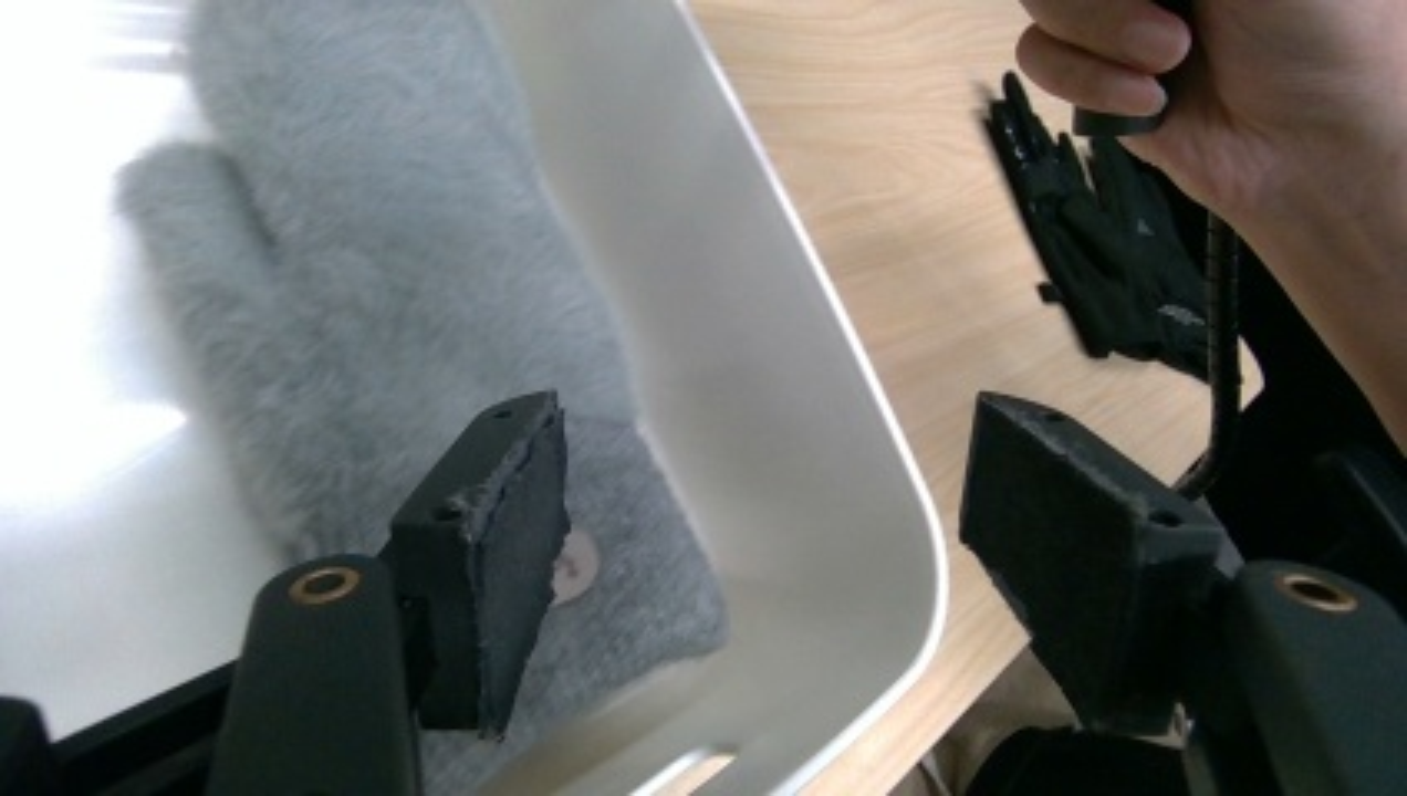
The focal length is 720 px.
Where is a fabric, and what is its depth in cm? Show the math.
Position in the image: (383, 296)
Endpoints: (230, 442), (592, 284)
Size in pixels = √((592 - 230)² + (442 - 284)²) = 395 px
Physical size ≈ 8.8 cm
Distance = focal length · physical size / size in pixels = 720 · 8.8 / 395 = 16.0 cm
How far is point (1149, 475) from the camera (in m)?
0.074
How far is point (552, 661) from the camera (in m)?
0.146
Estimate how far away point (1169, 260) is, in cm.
54.4
